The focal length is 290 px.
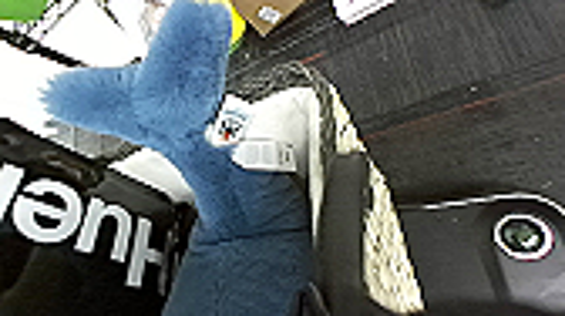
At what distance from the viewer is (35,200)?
231 millimetres

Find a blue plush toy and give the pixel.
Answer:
[193, 126]

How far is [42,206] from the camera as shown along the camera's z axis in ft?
0.761

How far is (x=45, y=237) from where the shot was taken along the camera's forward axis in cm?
22.9
